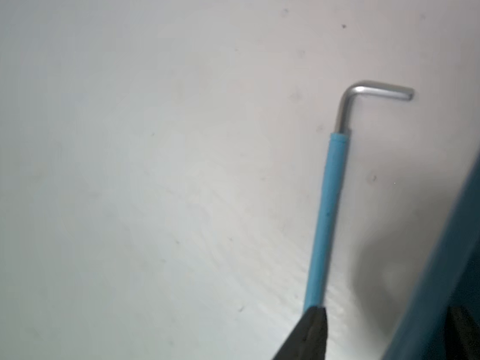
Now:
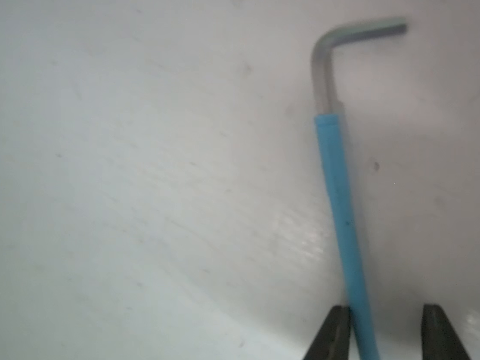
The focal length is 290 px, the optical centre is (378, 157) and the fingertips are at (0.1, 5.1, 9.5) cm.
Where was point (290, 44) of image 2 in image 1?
[331, 86]
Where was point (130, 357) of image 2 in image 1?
[151, 304]
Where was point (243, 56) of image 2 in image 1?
[296, 88]
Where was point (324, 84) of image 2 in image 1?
[342, 114]
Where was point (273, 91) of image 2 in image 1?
[310, 114]
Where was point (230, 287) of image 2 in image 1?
[245, 256]
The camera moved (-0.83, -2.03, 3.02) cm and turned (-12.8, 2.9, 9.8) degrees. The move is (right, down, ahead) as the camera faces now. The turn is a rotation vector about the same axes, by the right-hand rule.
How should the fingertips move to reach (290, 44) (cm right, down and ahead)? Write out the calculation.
In image 1: (331, 86)
Lens distortion: small
Without the rotation = (331, 86) rotated by (12.8, -2.9, -9.8) degrees = (293, 23)
Shift in y = 23 - 44 = -21 px
Pixels from centre = 23 - 157 = -134 px
Depth = (focal length * move down - pixels from centre * move ahead) / shift = (290 * (-2.03) - (-134) * 3.02) / (-21) = (-588.7 - (-404.68)) / (-21) = -184.02 / (-21) = 8.8 cm
Right of the camera ~ -2.6 cm
Down from the camera ~ -3.2 cm
Offset = (right, down, depth) - fingertips = (-2.6, -3.2, 8.8) - (0.1, 5.1, 9.5) = (-2.7, -8.3, -0.7) cm
Would closing now pinch that exact spot? no
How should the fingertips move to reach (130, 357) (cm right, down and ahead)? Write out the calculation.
In image 1: (151, 304)
Lens distortion: small
Without the rotation = (151, 304) rotated by (12.8, -2.9, -9.8) degrees = (172, 268)
Shift in y = 268 - 357 = -89 px
Pixels from centre = 268 - 157 = 111 px
Depth = (focal length * move down - pixels from centre * move ahead) / shift = (290 * (-2.03) - 111 * 3.02) / (-89) = (-588.7 - 335.22) / (-89) = -923.92 / (-89) = 10.4 cm
Right of the camera ~ -8.9 cm
Down from the camera ~ 6.7 cm
Offset = (right, down, depth) - fingertips = (-8.9, 6.7, 10.4) - (0.1, 5.1, 9.5) = (-9.0, 1.6, 0.9) cm
Would closing now pinch that exact spot? no
